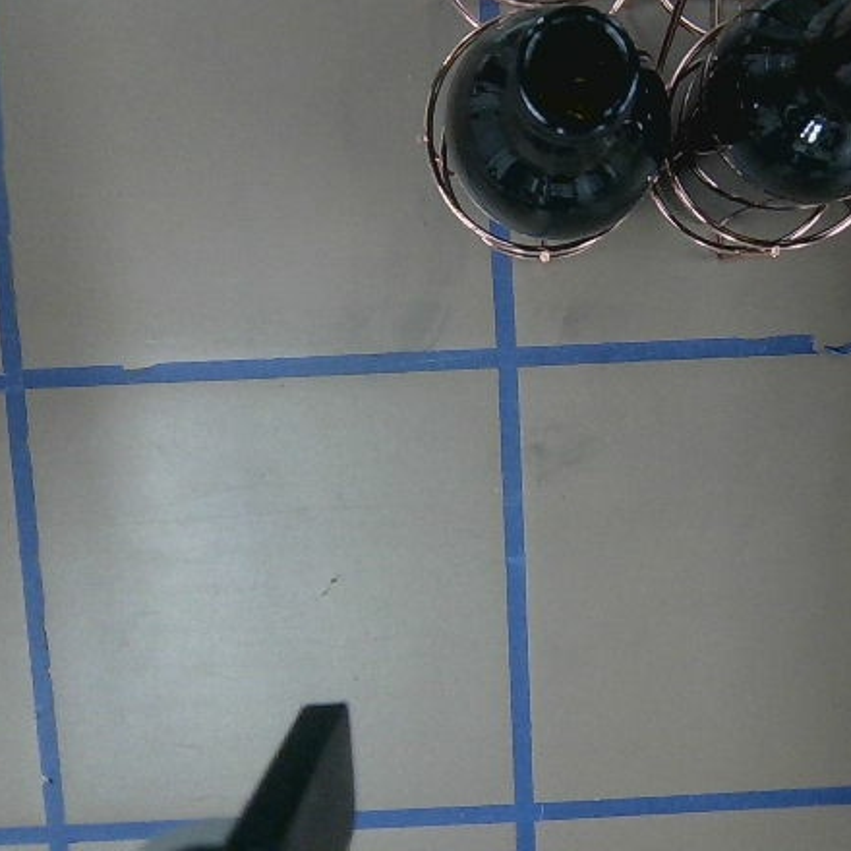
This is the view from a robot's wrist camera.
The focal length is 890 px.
gripper pushed 19 cm where it points... still short of the bottle @ 807,76? (Y/N)

N

If you want to line up with the bottle @ 807,76, is it a left or a right move?

right

If I want the jaws centered on the bottle @ 807,76 vertically in the wrist view, how far up or down do I go?

up: 13.9 cm

